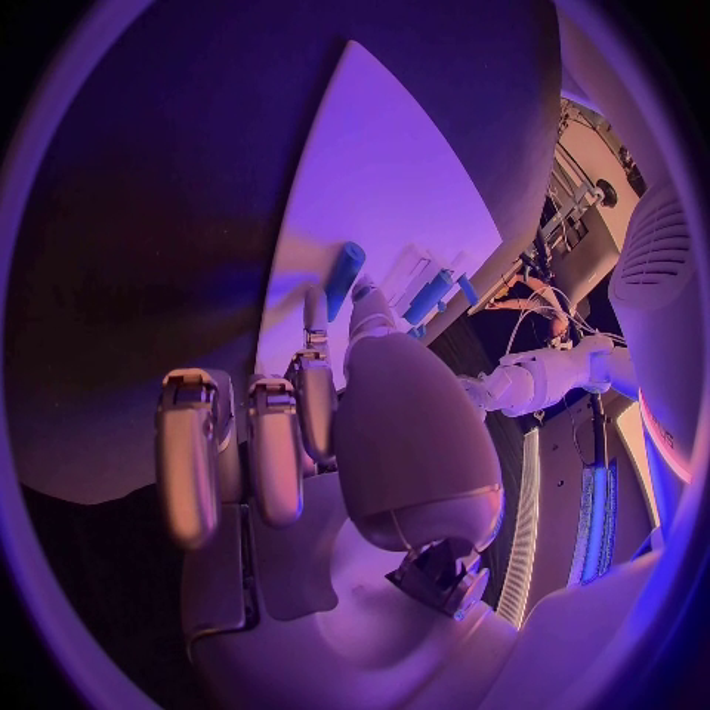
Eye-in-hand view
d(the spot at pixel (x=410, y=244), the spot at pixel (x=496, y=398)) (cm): 37
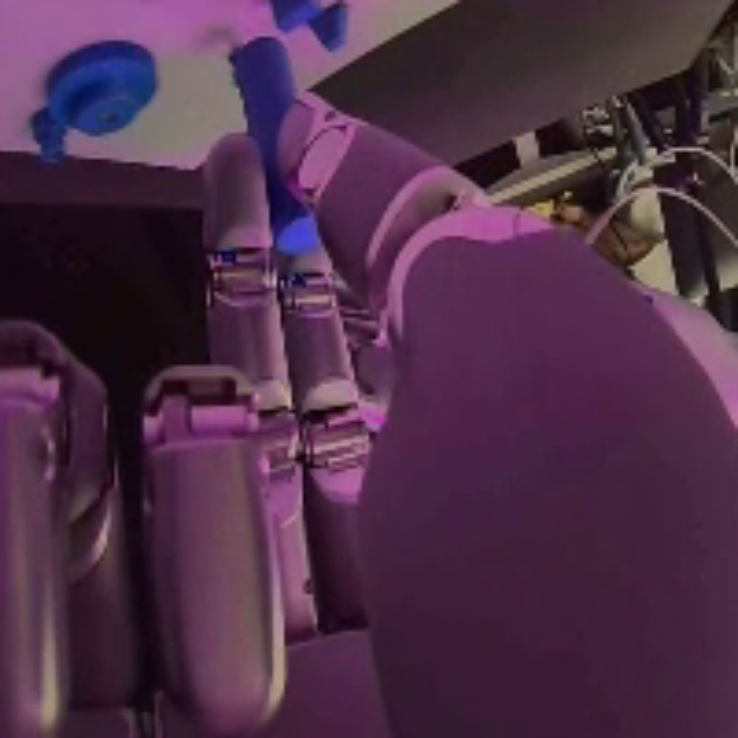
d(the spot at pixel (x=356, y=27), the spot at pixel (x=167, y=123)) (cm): 14
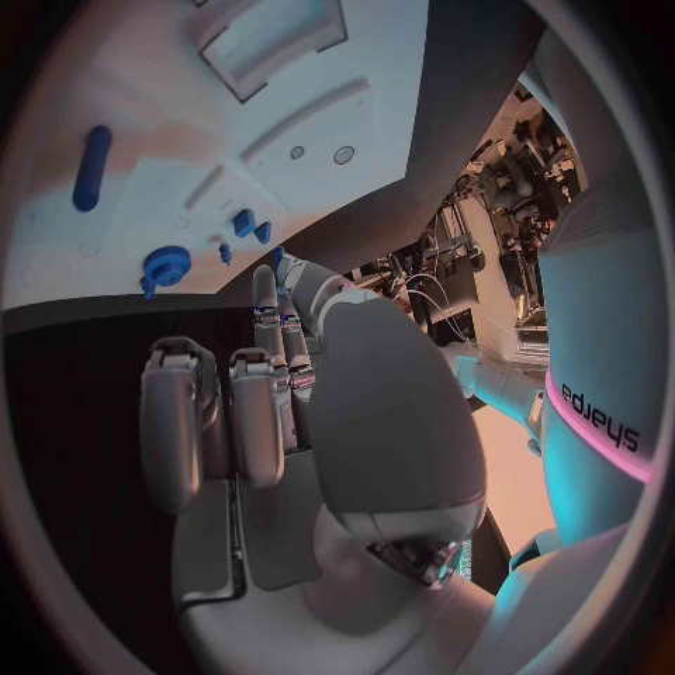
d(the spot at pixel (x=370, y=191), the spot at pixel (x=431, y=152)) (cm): 10
